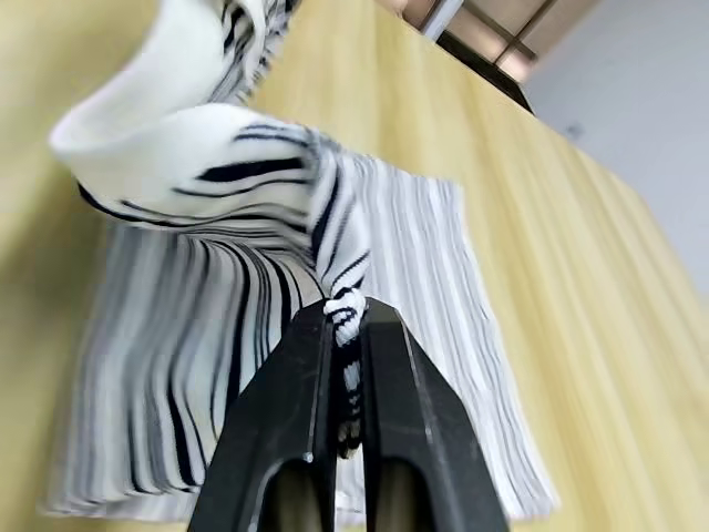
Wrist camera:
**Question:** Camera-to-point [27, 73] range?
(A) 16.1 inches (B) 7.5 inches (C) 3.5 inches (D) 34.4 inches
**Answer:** (B)

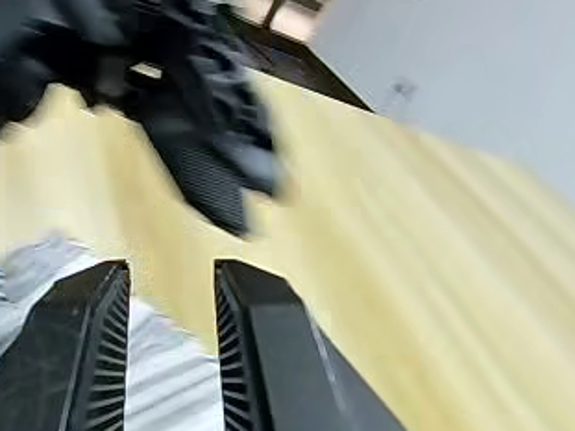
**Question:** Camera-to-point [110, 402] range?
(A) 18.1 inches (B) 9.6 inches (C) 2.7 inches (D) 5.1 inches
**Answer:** (C)

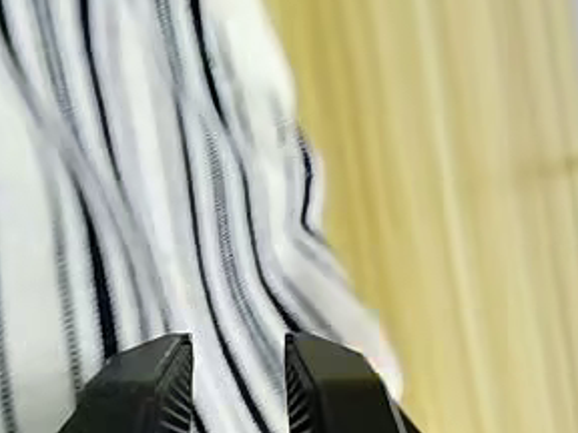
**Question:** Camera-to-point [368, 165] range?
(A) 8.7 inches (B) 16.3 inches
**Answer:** (A)

